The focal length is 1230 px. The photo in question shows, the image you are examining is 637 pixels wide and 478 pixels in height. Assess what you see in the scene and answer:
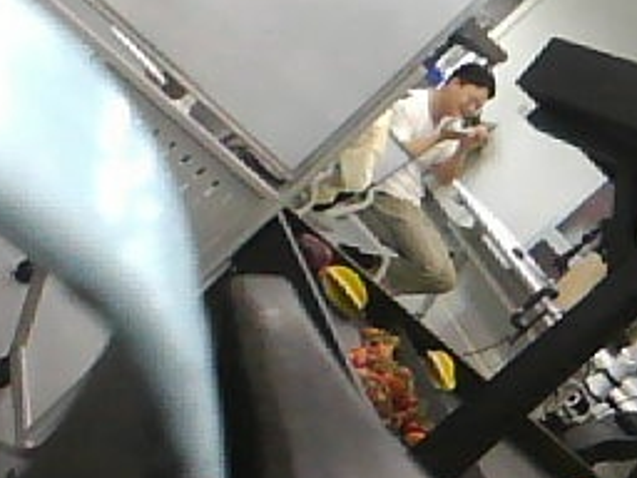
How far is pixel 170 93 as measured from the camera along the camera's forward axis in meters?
2.19

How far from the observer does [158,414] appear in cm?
9.1

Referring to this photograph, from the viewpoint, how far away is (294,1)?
2.08 m

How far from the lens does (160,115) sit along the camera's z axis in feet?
7.13

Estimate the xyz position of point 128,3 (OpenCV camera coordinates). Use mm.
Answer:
(-321, -394, 2034)

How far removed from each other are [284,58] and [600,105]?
0.61 m

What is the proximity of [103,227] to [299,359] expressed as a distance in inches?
1.21

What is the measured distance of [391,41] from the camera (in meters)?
2.15

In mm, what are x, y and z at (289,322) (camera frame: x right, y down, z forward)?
(-3, 7, 109)

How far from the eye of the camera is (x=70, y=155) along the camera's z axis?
74 millimetres

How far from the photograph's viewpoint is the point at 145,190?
84 millimetres

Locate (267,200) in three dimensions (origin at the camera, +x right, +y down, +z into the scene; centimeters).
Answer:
(-9.6, -7.0, 232.4)

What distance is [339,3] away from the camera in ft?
6.86

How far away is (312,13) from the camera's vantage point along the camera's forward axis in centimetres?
209.4
